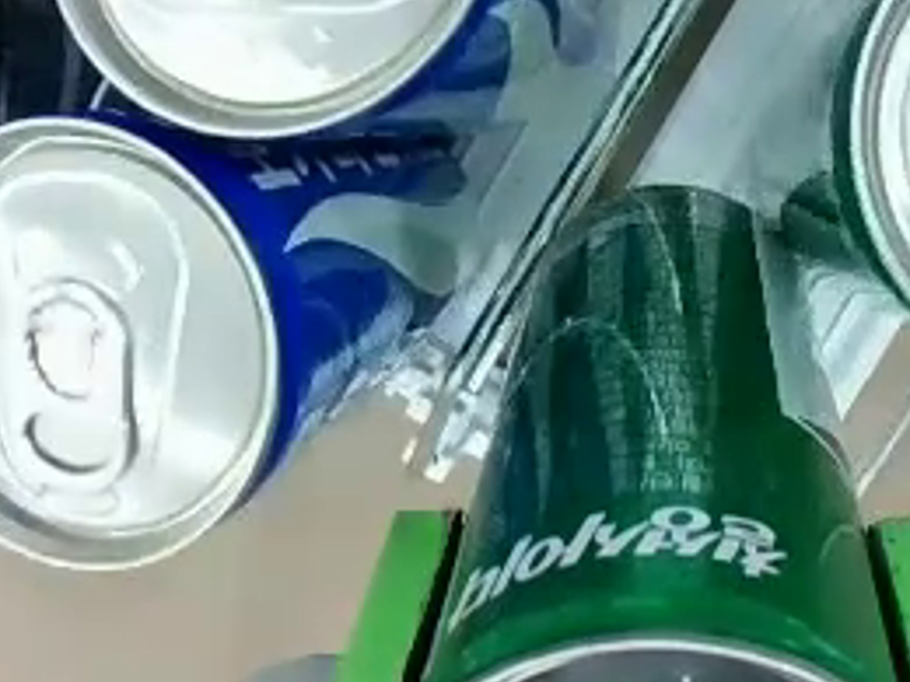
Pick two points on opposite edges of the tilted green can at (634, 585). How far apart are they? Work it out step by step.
True size ~ 4.1 cm
Endpoints: (449, 585), (873, 585)
Apparent size = 873 - 449 = 424 px
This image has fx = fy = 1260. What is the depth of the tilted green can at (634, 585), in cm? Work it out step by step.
Depth = focal length * true size / apparent size = 1260 * 4.1 / 424 = 12.2 cm
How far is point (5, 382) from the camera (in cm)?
13.2
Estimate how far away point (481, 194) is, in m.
0.266
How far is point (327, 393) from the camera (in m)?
0.152
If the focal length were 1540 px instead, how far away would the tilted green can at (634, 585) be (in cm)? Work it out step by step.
Depth = focal length * true size / apparent size = 1540 * 4.1 / 424 = 14.9 cm
